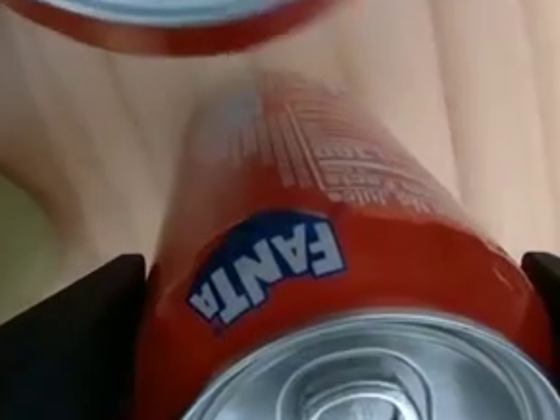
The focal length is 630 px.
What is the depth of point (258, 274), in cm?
7.5
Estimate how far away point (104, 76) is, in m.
0.176
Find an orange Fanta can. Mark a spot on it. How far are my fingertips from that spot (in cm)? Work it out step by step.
Where the fingertips would meet: pixel (345, 275), depth ≈ 10.9 cm
Orange Fanta can: pixel (328, 324), depth ≈ 6.9 cm
Ahead = object depth − fingertip depth = 6.9 − 10.9 = -4.0 cm
Right of the fingertips ≈ -0.6 cm
Down from the fingertips ≈ -0.1 cm
Total distance = √(ahead² + right² + down²) = √((-4.0)² + (-0.6)² + (-0.1)²) = 4.0 cm
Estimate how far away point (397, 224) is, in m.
0.079
